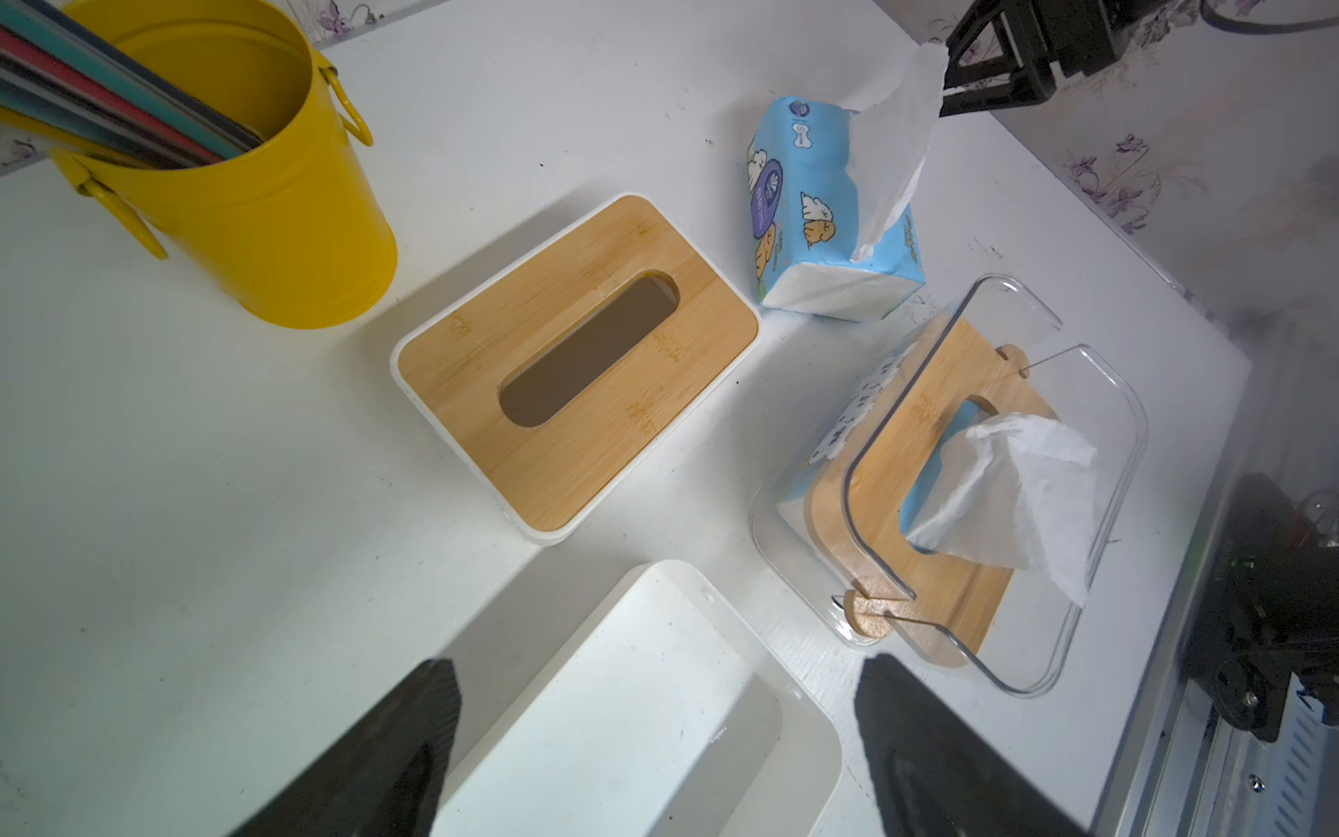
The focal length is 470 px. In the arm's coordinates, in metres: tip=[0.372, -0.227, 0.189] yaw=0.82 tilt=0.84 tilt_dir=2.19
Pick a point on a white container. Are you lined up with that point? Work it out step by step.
White container: at (662, 734)
Spot straight below the gripper: (592, 626)
Offset right in the picture: about 0.041 m
Offset up in the picture: about -0.052 m
Picture right, in the arm's axes = (cos(yaw), sin(yaw)) = (cos(0.82), sin(0.82)) = (0.682, 0.731)
Picture up, in the arm's axes = (-sin(yaw), cos(yaw)) = (-0.731, 0.682)
Move = offset right * picture right + offset up * picture up = 0.041 * (0.682, 0.731) + (-0.052) * (-0.731, 0.682) = (0.066, -0.005) m
New position = tip + move = (0.372, -0.227) + (0.066, -0.005) = (0.438, -0.232) m
Distance to move = sqrt(0.066^2 + (-0.005)^2) = 0.066 m
Lined up (within 0.02 m)? 0.066 >= 0.02, so no
